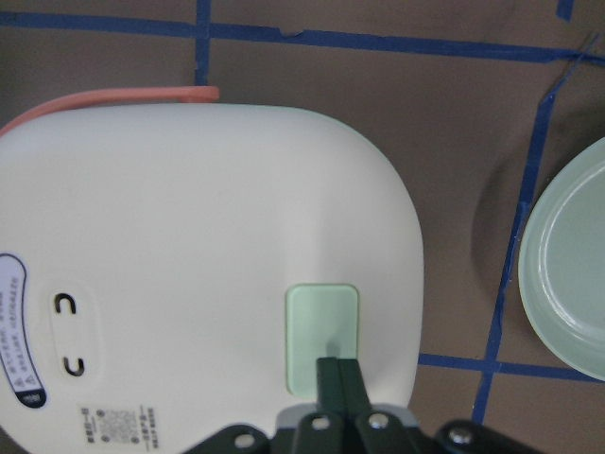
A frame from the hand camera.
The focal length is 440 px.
Range to the surface at 418,96 in millimeters?
=> 309 mm
Between the surface at 418,96 and the surface at 512,247, how far is it in millimeters?
=> 135 mm
Tell me if the surface at 43,200 is farther away than the surface at 516,405. (Y/N)
=> N
Camera distance of the surface at 302,407 in millimeters?
=> 152 mm
